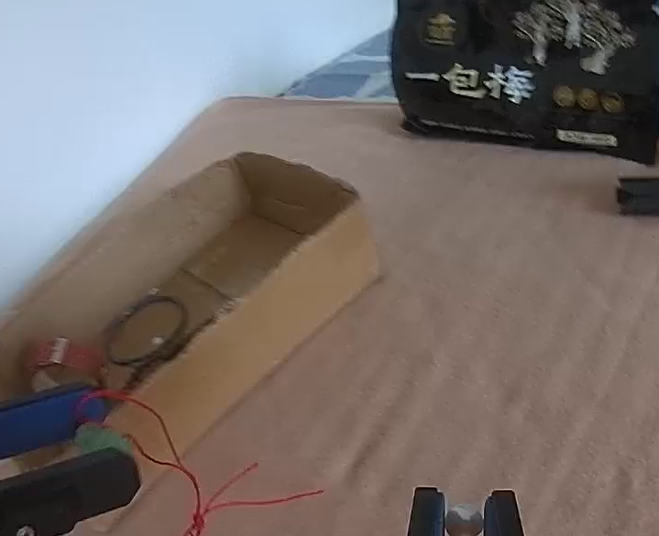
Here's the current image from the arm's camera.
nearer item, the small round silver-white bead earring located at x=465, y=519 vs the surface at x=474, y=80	small round silver-white bead earring located at x=465, y=519
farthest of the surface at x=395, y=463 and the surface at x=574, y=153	surface at x=574, y=153
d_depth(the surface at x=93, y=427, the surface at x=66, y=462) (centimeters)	4
